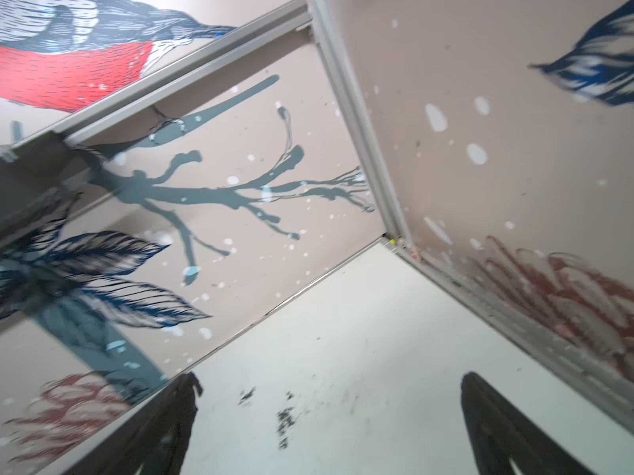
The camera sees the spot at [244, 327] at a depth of 0.591 m.
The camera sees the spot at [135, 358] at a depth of 0.549 m.
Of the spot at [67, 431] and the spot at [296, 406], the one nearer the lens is the spot at [296, 406].
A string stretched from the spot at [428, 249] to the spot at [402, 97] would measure 0.296 m.
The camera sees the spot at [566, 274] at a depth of 0.255 m.
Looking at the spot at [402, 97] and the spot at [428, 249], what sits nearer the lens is the spot at [402, 97].
